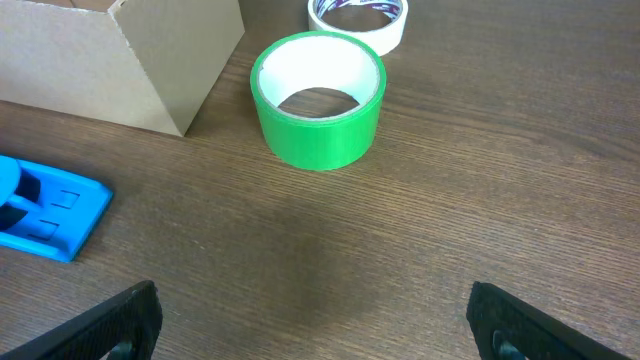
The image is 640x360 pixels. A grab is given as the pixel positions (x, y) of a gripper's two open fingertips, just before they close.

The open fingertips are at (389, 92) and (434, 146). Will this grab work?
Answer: No

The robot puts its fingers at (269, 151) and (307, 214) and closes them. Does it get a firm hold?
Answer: No

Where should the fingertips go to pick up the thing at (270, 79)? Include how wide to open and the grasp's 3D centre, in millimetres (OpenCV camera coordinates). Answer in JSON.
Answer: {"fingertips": [[243, 107], [285, 106]], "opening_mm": 32, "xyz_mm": [-39, -53, 239]}

